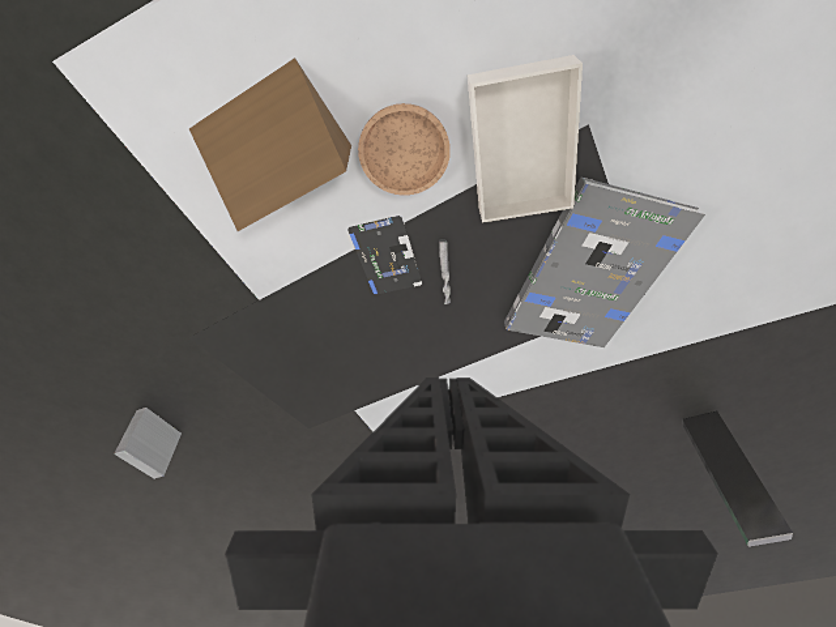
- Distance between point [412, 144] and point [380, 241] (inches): 4
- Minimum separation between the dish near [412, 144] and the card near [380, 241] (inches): 1
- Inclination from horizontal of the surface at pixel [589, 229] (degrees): 0
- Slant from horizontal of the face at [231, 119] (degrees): 34
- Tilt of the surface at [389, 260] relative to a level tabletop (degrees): 0
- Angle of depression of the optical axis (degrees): 48
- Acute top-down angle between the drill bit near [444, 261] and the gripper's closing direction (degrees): 84
